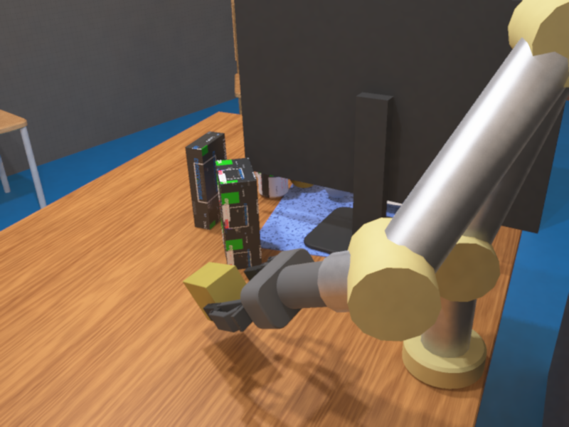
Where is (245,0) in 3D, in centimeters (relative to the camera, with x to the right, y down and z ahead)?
(-6.7, -37.0, 97.8)

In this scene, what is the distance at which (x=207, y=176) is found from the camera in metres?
1.07

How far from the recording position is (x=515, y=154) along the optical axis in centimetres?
53.4

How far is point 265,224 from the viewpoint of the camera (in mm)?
1123

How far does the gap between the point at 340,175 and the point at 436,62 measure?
270 mm

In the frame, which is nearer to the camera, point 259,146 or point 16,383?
point 16,383

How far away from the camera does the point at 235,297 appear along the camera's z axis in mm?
728

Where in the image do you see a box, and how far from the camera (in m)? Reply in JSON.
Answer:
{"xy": [205, 177], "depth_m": 1.063}

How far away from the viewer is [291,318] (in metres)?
0.65

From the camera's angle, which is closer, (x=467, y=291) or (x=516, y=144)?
(x=516, y=144)

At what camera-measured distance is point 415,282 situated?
489 mm

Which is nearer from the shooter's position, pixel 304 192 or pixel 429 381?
pixel 429 381

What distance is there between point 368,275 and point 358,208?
1.722 feet

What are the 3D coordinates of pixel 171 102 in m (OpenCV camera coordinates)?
(-0.772, -0.757, 3.854)

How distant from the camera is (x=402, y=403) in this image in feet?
2.32

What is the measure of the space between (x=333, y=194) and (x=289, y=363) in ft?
1.62

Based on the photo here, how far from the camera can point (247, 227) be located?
0.95 m

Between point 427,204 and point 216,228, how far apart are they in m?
0.66
